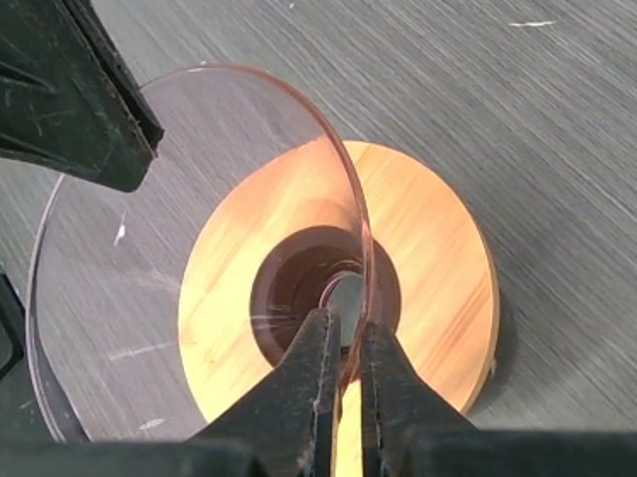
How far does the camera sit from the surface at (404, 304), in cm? 21.4
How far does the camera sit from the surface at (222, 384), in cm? 23.2
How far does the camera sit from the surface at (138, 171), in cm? 19.1
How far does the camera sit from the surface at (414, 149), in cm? 37.7
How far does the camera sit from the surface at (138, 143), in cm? 18.9
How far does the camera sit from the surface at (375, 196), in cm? 22.6
